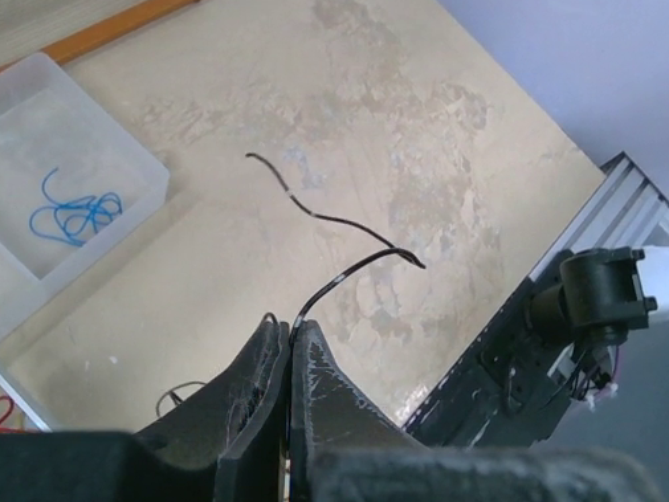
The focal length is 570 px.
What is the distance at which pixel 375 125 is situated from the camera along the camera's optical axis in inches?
26.69

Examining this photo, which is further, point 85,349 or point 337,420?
point 85,349

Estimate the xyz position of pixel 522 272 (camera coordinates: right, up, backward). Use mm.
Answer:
(221, -25, -677)

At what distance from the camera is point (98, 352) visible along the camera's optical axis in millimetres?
493

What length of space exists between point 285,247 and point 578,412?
36.9 centimetres

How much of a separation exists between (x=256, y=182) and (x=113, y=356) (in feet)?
0.737

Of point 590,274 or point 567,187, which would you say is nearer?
point 590,274

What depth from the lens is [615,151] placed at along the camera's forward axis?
787 millimetres

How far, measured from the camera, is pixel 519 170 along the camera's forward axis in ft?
2.401

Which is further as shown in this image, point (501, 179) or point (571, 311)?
point (501, 179)

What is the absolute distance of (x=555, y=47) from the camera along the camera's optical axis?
750 millimetres

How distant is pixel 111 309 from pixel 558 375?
469 millimetres

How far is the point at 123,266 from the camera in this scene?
52.5 cm

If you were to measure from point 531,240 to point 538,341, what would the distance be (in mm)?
131

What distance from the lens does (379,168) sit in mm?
659

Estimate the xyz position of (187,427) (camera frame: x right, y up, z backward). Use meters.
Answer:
(-0.020, -0.024, -0.078)

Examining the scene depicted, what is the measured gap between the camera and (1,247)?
478 millimetres

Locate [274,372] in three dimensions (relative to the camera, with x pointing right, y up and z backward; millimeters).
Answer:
(-11, -22, -104)

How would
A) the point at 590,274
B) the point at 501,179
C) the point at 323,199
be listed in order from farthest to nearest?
the point at 501,179
the point at 323,199
the point at 590,274

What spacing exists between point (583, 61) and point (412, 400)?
49.5 centimetres

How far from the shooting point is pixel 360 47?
2.336 ft

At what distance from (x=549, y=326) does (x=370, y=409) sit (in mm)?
576

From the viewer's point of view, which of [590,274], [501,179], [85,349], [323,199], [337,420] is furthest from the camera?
[501,179]
